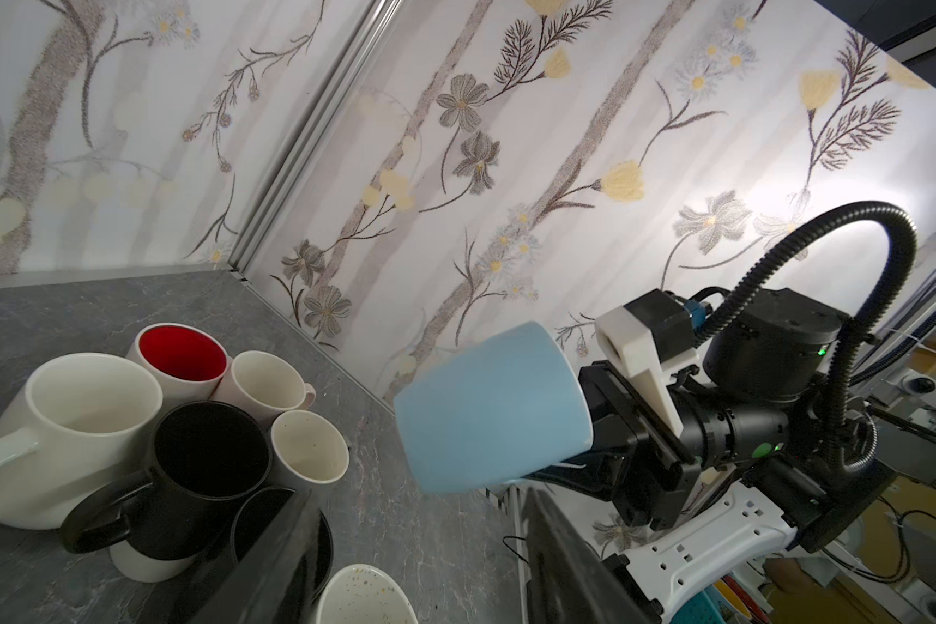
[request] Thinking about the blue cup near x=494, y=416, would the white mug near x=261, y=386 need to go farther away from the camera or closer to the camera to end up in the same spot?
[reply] closer
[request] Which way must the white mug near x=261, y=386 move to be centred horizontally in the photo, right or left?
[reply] right
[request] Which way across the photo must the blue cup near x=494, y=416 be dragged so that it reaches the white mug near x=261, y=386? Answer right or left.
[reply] left
